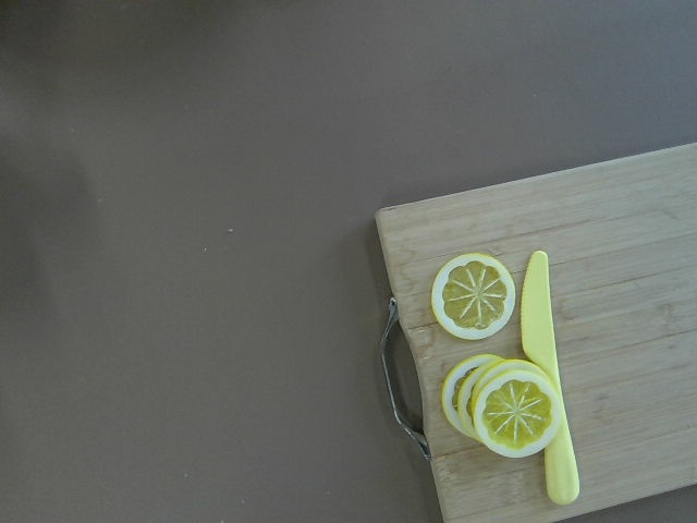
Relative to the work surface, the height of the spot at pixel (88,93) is 0.00m.
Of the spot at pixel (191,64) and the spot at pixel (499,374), the spot at pixel (191,64) is lower.
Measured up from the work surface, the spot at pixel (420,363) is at 0.02m.
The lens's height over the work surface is 0.35m.
